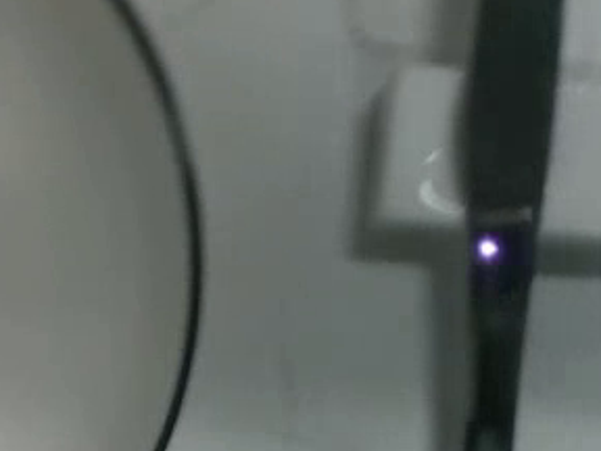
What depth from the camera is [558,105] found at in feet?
0.793

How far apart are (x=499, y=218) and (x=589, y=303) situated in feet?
0.101

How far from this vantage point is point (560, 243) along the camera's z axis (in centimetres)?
24.2

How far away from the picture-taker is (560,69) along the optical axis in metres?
0.240

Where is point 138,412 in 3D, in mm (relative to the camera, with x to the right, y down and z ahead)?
(-31, 36, 242)

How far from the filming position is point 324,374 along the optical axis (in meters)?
0.252

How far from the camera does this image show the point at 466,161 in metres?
0.242

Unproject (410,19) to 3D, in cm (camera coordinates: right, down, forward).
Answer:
(2.2, -4.2, 26.1)

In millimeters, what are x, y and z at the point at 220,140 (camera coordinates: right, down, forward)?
(-16, -17, 259)

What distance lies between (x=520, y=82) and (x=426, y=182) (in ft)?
0.083

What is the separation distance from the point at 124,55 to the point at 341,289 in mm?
63

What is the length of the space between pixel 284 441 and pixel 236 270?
36 mm

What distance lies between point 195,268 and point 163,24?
0.193 ft

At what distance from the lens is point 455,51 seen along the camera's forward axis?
0.260 metres

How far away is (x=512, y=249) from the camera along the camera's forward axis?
238 mm

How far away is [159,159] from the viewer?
0.250 meters

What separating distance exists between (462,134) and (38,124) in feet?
0.277

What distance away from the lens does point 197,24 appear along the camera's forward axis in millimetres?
262
